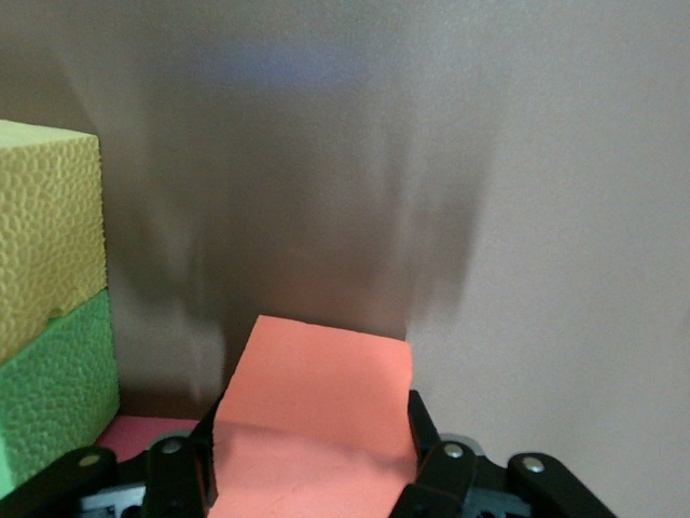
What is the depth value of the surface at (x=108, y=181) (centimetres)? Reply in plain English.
The camera is separated from the surface at (x=108, y=181) by 14.9 cm.
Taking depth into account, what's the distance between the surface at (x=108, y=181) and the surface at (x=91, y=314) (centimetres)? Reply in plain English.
The surface at (x=91, y=314) lies at a distance from the surface at (x=108, y=181) of about 5.0 cm.
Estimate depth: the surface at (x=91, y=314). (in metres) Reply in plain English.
Relative to the camera, the surface at (x=91, y=314) sits at a depth of 0.154 m.
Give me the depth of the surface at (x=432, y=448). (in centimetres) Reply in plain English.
The camera is separated from the surface at (x=432, y=448) by 11.6 cm.
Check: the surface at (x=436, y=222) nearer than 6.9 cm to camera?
Nope.
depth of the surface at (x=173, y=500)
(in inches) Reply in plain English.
From the viewpoint of this photo, the surface at (x=173, y=500) is 3.4 in away.
